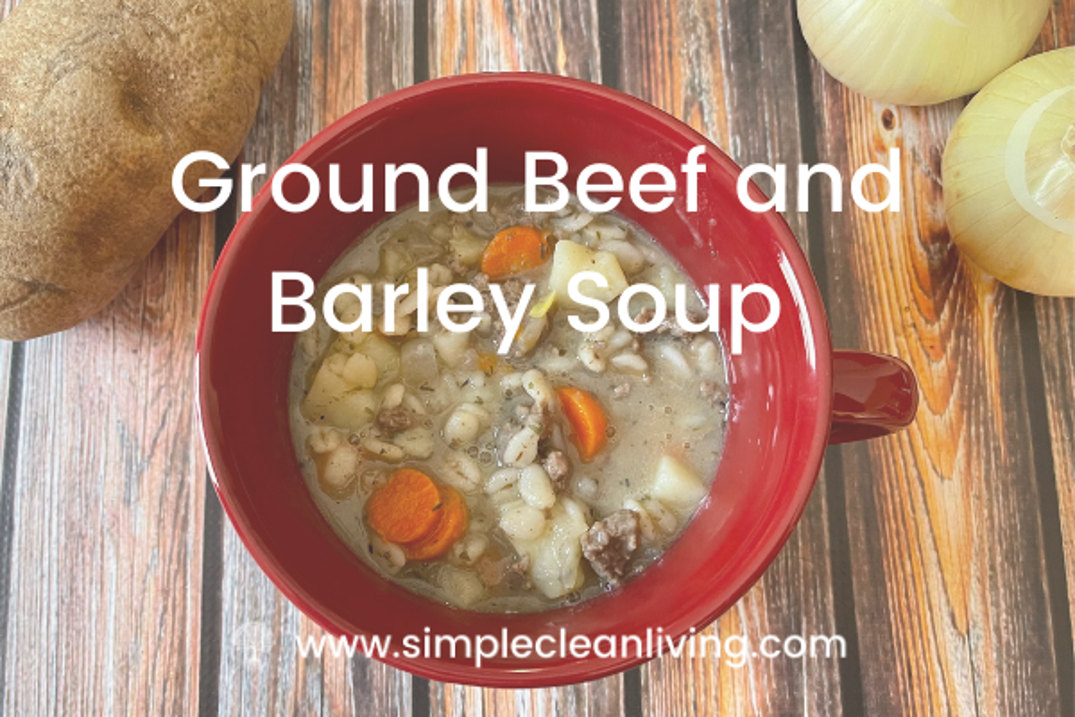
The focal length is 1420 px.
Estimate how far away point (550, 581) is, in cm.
31.5
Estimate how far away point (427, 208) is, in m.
0.333
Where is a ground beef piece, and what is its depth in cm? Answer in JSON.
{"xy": [611, 544], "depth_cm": 31.0}
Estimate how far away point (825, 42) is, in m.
0.349
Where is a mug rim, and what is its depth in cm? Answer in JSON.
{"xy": [583, 664], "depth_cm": 27.8}
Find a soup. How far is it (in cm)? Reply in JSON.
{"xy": [513, 420], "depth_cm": 32.1}
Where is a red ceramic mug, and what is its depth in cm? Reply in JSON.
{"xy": [708, 251], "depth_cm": 31.9}
